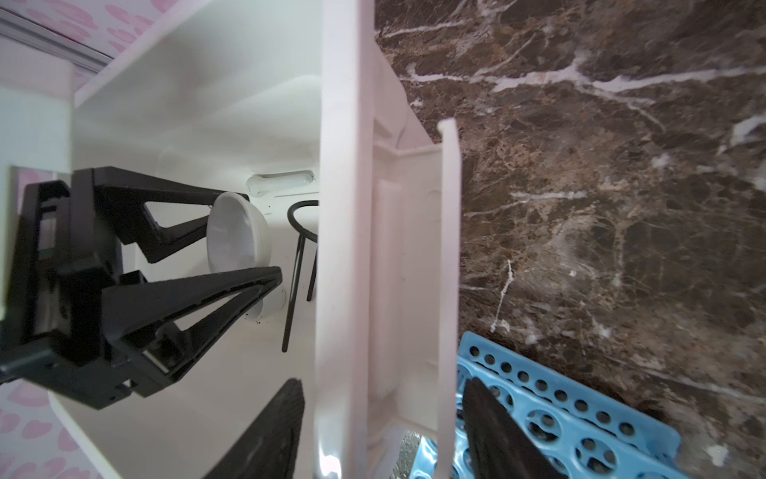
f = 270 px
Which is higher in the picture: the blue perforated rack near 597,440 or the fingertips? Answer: The fingertips.
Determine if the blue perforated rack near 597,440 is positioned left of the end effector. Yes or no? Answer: No.
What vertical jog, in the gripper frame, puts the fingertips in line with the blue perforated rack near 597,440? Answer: Down by 5.9 cm.
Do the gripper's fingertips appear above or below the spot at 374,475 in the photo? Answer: Above.
